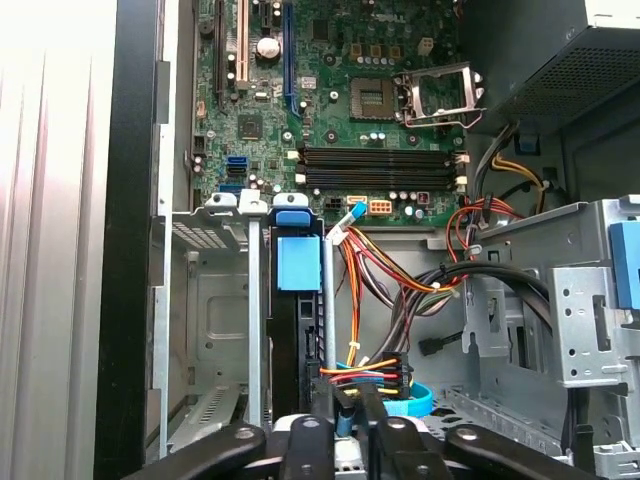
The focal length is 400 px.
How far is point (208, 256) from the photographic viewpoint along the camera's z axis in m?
0.340

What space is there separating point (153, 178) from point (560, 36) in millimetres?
266

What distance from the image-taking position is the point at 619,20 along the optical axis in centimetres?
23.4

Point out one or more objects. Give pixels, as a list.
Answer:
- blue-and-orange cable connector (400, 374)

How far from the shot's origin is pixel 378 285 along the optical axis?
318 mm

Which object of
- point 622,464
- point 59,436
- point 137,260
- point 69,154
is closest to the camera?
point 137,260

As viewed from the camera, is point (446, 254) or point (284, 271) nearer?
point (284, 271)

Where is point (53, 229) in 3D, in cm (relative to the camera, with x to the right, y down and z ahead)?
(-22.7, -1.3, 33.3)

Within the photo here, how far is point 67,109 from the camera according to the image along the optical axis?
34.5 centimetres

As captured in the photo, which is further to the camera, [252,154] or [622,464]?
[252,154]

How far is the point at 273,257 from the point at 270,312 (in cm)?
2.7

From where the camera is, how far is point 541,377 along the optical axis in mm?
265

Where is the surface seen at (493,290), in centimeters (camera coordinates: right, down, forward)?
(13.5, 3.5, 30.7)

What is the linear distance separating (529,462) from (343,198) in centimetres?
27.3

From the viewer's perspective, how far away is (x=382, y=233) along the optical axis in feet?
1.174

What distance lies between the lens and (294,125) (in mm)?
350

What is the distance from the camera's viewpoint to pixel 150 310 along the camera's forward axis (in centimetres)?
16.9

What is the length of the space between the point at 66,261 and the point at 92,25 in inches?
8.45
